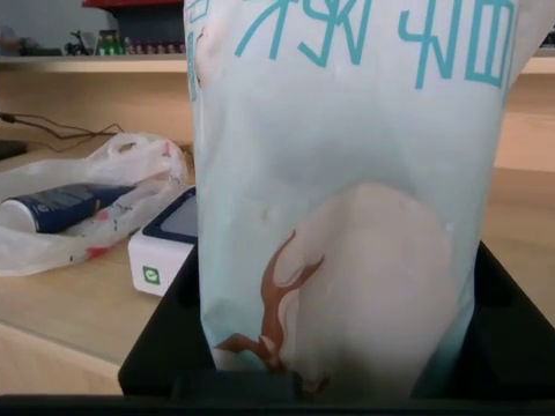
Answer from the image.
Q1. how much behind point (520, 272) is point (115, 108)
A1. I'd say 38.6cm.

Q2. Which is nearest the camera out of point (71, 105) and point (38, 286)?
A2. The closer one is point (38, 286).

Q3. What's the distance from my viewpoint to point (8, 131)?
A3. Estimated at 92.1cm.

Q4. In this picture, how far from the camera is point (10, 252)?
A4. I'd estimate 37.5cm.

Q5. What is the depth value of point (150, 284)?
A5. Depth: 35.3cm.

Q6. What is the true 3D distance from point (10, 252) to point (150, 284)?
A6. Straight line: 14.4cm.

